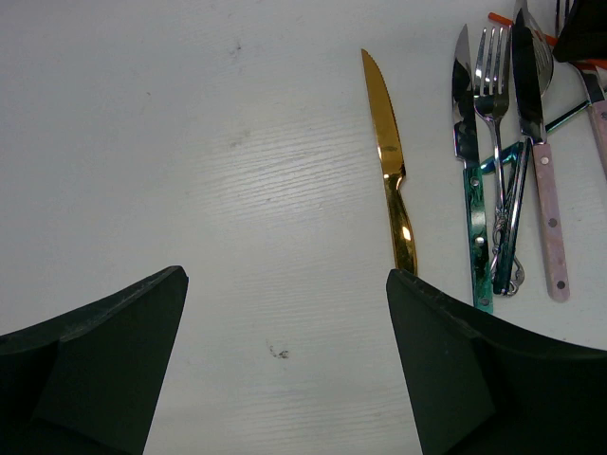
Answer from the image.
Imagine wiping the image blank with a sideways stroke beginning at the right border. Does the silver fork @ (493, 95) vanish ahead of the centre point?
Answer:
yes
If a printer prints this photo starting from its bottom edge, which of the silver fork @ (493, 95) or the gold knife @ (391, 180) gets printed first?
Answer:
the gold knife
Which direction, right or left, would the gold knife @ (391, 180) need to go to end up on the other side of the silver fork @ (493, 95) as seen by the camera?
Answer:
right
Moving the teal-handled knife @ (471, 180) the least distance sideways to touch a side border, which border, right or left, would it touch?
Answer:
right
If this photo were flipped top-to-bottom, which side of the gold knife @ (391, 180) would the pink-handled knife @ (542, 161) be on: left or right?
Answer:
right
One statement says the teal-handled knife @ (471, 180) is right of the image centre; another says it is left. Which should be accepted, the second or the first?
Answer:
the first
